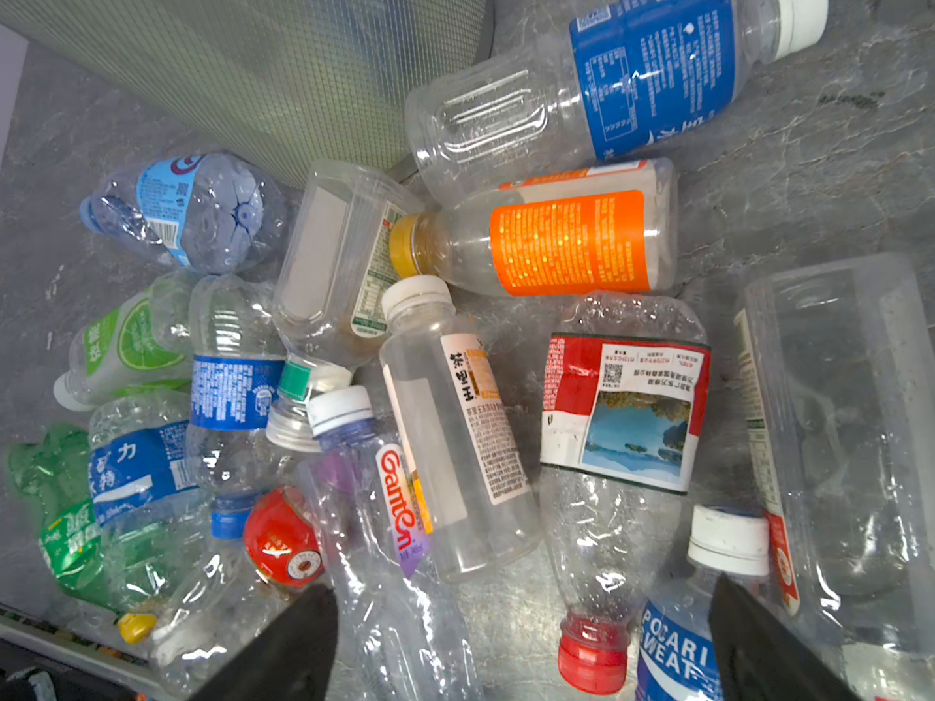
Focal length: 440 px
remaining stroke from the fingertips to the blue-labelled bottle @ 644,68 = 18 cm
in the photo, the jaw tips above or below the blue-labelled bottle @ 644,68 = Below
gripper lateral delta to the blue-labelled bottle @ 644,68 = Right 6 cm
